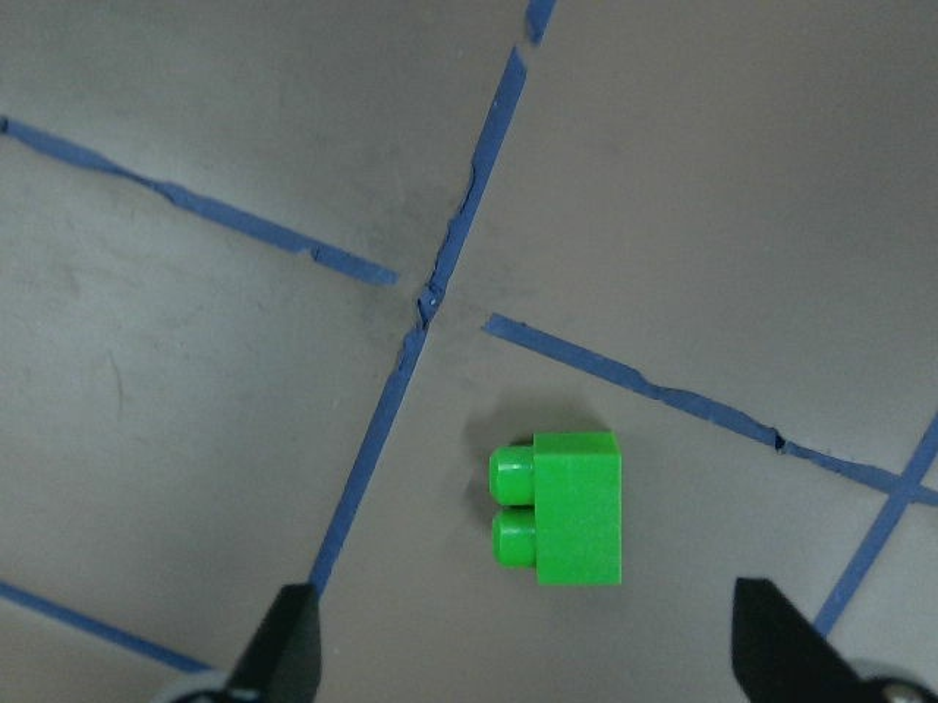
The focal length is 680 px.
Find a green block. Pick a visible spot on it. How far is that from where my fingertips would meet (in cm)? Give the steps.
Where the fingertips would meet: at (523, 601), depth ≈ 16.0 cm
Green block: at (566, 507), depth ≈ 29.2 cm
Forward = object depth - fingertip depth = 29.2 - 16.0 = 13.2 cm
Right of the fingertips ≈ 2.7 cm
Down from the fingertips ≈ 0.9 cm
Total distance = sqrt(forward^2 + right^2 + down^2) = sqrt(13.2^2 + 2.7^2 + 0.9^2) = 13.5 cm
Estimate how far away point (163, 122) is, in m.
0.303
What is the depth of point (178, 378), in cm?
32.9
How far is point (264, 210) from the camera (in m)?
0.308
